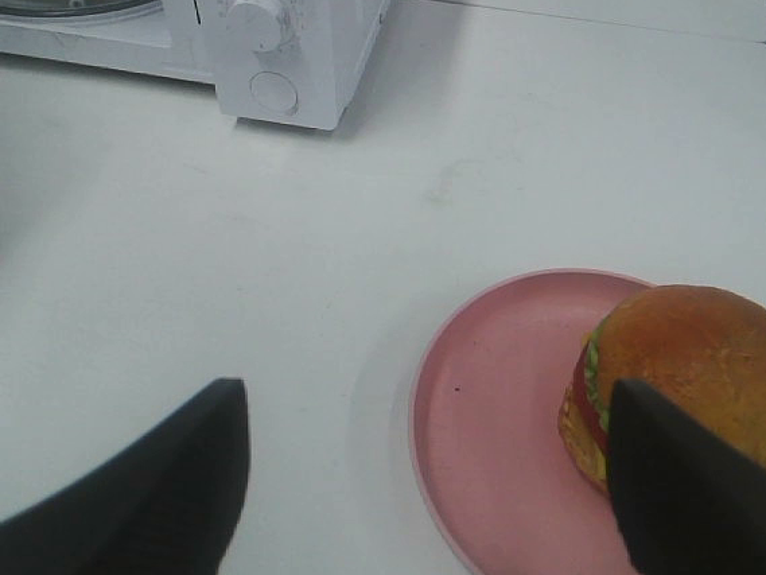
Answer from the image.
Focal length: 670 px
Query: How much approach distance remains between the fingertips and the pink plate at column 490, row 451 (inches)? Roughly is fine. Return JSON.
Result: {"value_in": 8}
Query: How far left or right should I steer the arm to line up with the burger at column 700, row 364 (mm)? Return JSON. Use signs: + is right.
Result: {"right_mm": 125}
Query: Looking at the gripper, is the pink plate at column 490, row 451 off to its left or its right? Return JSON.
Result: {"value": "right"}
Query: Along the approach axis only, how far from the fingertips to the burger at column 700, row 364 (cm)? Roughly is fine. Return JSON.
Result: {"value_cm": 16}
